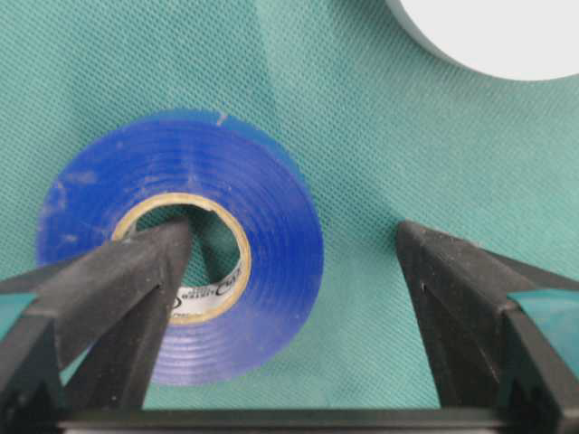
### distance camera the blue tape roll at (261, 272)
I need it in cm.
~14.9cm

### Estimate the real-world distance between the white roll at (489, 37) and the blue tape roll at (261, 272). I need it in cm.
~8.0cm

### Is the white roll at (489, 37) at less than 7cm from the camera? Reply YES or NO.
NO

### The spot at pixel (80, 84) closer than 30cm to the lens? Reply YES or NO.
YES

